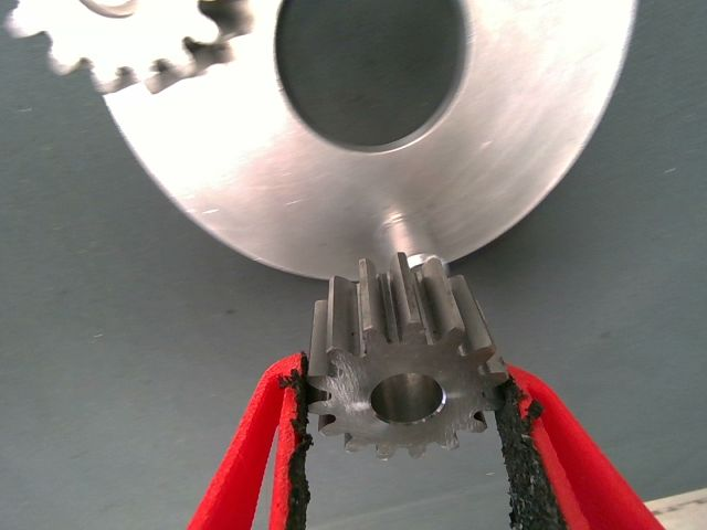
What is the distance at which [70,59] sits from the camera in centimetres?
7.9

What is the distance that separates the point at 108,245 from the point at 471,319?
11.4 centimetres

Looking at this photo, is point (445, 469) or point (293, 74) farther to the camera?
point (445, 469)

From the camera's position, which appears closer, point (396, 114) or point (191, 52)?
point (191, 52)

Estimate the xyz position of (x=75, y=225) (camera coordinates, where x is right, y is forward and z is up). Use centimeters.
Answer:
(-8.7, 13.0, 1.3)

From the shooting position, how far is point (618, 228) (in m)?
0.152

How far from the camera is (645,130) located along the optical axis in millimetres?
134

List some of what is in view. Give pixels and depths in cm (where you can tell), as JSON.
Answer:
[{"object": "small silvery planetary gear", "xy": [404, 375]}, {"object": "shiny silver disc", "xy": [330, 199], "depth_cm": 12.8}]

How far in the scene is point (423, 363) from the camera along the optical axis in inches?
3.19

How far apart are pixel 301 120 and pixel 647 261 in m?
0.138

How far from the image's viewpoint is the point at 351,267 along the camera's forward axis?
142mm

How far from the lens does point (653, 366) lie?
0.634 feet

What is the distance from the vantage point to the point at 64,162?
0.120m

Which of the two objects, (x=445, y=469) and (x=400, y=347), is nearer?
(x=400, y=347)

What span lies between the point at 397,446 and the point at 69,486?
0.182 m

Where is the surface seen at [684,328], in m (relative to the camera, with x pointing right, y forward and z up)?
(0.139, 0.183, -0.025)

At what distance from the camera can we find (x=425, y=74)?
0.118 meters

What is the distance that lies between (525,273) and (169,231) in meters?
0.123
